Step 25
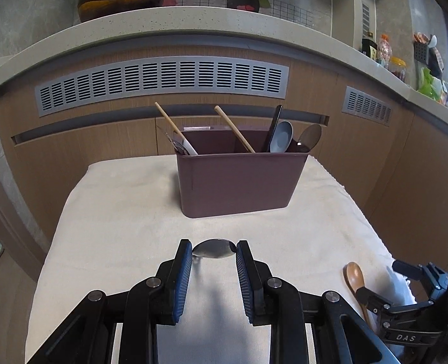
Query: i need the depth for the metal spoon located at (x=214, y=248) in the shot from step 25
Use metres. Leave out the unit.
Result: 0.125
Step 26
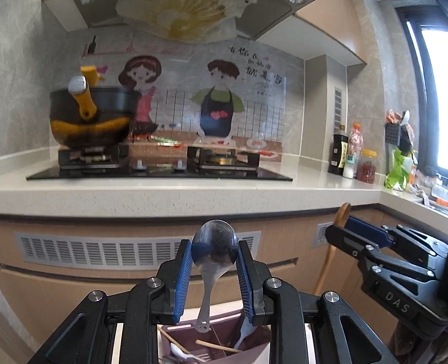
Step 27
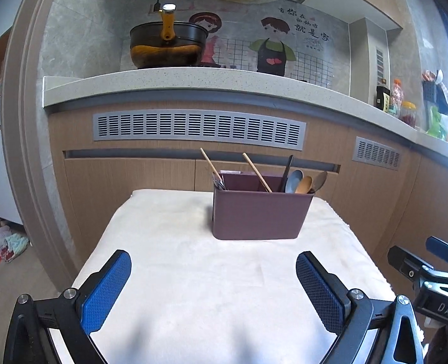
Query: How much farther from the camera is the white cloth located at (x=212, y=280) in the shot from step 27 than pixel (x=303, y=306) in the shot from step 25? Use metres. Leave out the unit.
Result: 0.199
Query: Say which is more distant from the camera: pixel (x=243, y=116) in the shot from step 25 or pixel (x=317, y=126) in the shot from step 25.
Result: pixel (x=243, y=116) in the shot from step 25
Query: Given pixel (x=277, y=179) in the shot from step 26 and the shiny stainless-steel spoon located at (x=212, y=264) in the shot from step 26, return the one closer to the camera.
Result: shiny stainless-steel spoon located at (x=212, y=264) in the shot from step 26
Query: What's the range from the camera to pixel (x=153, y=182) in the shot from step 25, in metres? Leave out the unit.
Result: 0.336
